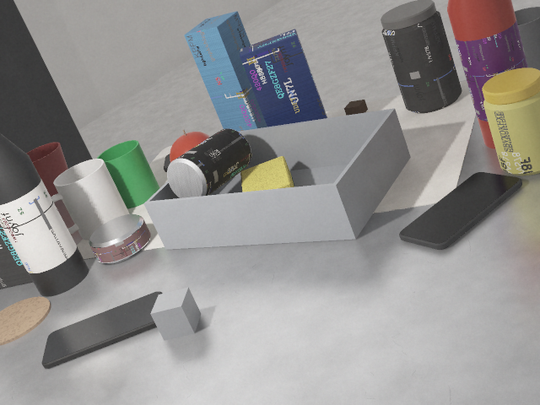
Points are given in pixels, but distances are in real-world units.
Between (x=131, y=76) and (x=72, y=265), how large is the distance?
361.3 centimetres

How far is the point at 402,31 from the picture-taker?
1223 millimetres

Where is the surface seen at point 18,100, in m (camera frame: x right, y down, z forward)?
(-0.800, -0.323, 2.716)

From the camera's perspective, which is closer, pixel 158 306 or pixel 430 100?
pixel 158 306

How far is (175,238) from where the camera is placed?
116.7 cm

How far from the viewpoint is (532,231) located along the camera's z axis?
899mm

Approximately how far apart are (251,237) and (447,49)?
0.420 metres

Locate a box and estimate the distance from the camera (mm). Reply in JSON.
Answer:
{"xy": [225, 70], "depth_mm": 1313}

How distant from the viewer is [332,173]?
1.204m

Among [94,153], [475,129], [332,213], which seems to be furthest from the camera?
[94,153]

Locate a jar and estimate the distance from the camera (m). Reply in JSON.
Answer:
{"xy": [515, 119], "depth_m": 0.970}

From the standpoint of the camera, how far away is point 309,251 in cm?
103.8

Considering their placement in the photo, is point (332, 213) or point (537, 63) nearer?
point (332, 213)

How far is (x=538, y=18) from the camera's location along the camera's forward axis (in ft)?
3.913

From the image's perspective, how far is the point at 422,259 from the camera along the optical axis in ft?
3.049

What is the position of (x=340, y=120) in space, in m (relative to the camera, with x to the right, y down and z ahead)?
(0.097, -0.113, 1.177)

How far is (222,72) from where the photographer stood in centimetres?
131.9

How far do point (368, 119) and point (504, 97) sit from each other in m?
0.233

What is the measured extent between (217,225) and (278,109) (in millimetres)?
238
